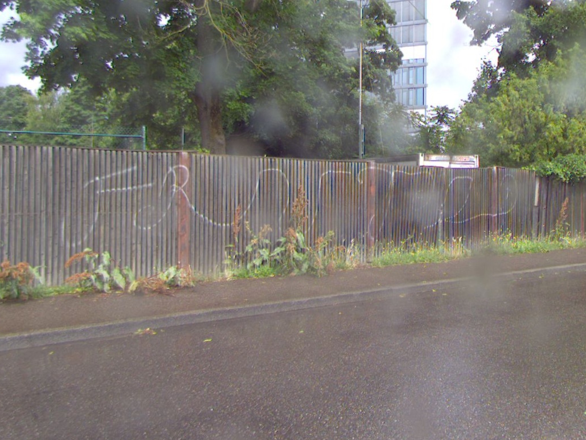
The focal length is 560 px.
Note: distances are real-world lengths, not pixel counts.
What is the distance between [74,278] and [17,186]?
149 cm

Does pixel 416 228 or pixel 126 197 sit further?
pixel 416 228

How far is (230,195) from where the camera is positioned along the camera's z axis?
10.1 meters

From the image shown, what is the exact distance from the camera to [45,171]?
854cm

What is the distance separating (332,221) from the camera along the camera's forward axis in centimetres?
1113

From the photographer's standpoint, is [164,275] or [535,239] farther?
[535,239]

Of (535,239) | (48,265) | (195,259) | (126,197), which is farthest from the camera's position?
(535,239)

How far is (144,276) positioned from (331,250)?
367cm

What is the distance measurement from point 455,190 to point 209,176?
609 cm

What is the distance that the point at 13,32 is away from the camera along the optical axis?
1349cm

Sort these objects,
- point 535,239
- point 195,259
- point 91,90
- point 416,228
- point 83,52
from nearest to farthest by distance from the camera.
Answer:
point 195,259 → point 416,228 → point 535,239 → point 83,52 → point 91,90

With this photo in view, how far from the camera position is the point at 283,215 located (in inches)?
414

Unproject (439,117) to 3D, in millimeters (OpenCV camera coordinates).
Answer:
(8922, -6014, 33239)

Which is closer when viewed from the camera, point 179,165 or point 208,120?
point 179,165

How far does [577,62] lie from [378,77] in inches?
481

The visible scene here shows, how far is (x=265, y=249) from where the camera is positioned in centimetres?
1038

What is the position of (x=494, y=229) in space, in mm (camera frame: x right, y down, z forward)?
(5037, 245, 13689)

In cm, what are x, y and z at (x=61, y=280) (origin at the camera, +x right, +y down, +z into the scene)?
(-333, 83, 855)

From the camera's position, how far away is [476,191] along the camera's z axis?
13326mm

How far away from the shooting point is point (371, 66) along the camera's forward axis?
29820 mm

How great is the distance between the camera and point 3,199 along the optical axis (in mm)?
8304

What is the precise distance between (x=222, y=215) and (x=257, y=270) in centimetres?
112

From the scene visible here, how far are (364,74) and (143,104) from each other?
13.5 m
